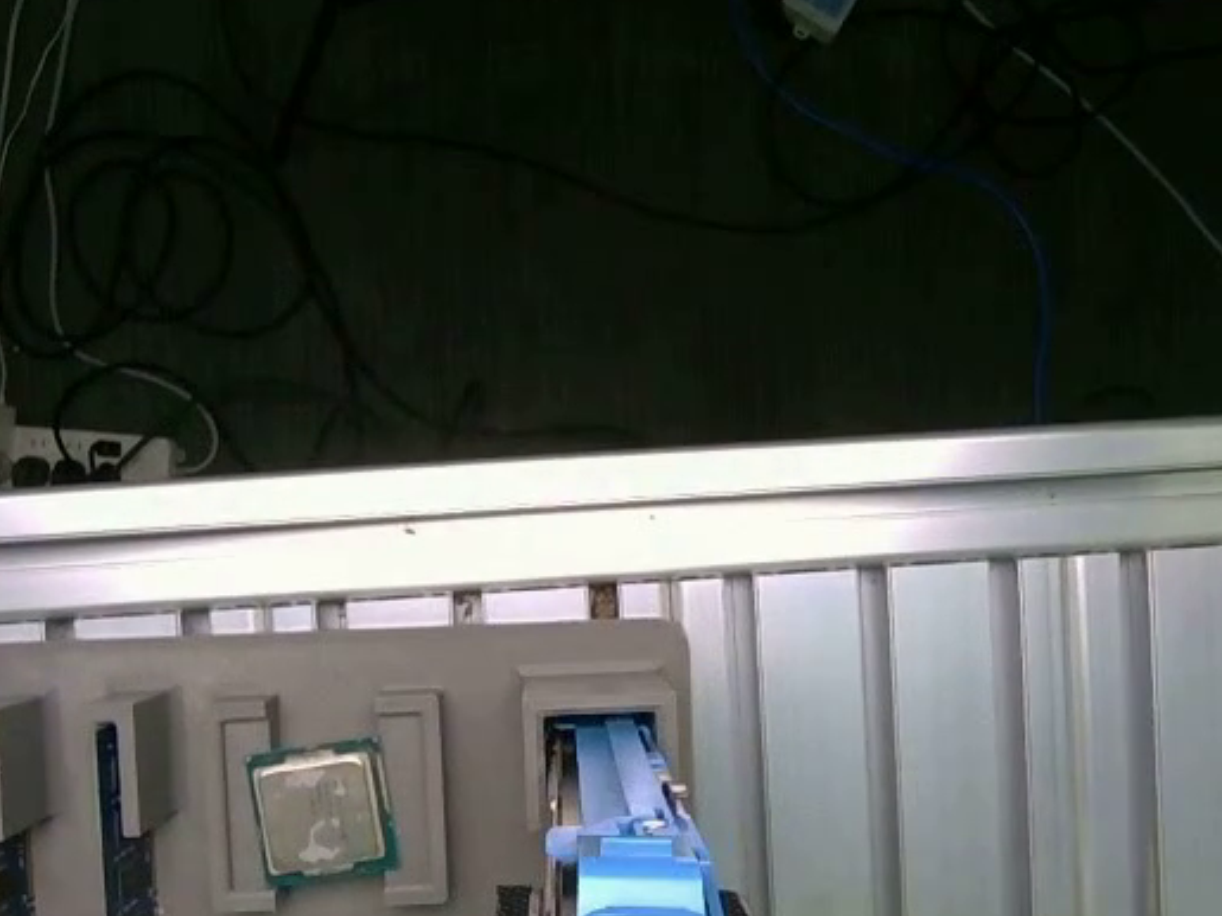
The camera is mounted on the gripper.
- From where this photo was taken, how far away is the square chip @ (x=321, y=796), in cm? Tell me briefly.
- In camera coordinates, the square chip @ (x=321, y=796) has a depth of 25.6 cm.
- Compared to 5 cm, is the square chip @ (x=321, y=796) wider?
- No
